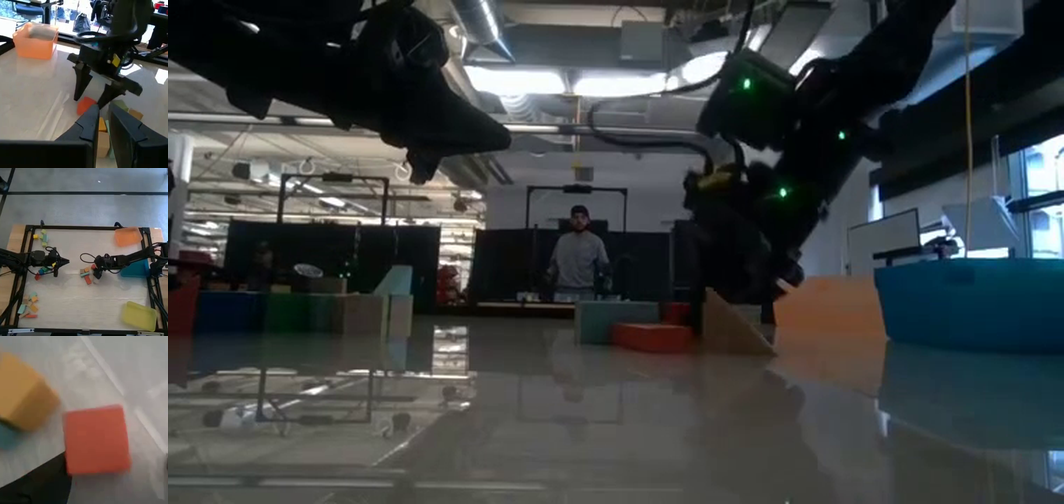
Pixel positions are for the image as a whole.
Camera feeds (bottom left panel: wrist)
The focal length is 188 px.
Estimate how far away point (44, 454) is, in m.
0.122
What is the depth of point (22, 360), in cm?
14.0
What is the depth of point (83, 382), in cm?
13.2
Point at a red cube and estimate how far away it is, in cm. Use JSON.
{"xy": [95, 439], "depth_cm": 8.7}
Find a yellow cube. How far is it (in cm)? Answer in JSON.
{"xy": [12, 390], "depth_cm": 9.8}
